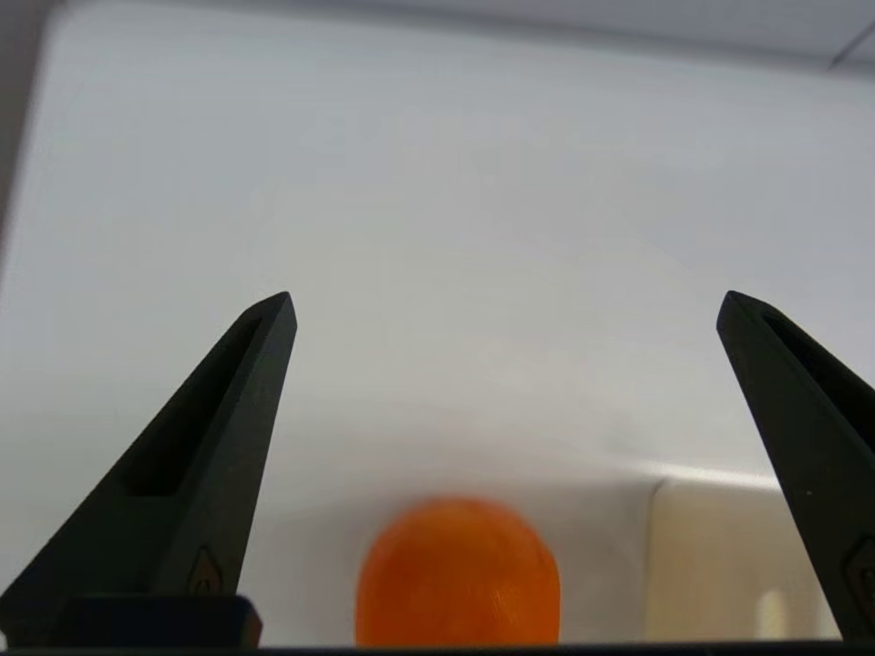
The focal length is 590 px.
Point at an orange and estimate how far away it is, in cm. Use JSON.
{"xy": [459, 577], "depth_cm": 18.6}
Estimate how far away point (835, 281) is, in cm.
29.5
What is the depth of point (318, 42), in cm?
29.3
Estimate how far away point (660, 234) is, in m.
0.291
